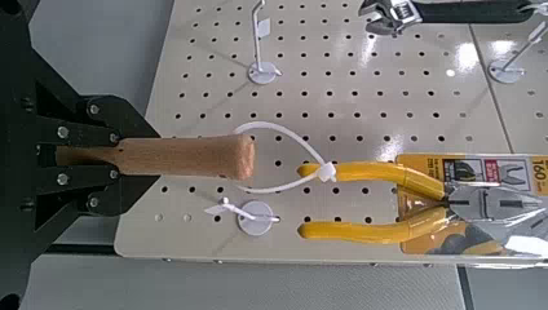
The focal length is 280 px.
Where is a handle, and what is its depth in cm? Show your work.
Location: (396, 233)
Edge pixels: (305, 238), (446, 221)
Size in pixels = sqrt((446 - 305)^2 + (238 - 221)^2) = 142 px
True size: about 9.3 cm
Depth = focal length * true size / size in pixels = 280 * 9.3 / 142 = 18.3 cm
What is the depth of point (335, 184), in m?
0.280
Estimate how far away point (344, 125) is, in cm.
30.6
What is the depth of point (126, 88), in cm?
38.5
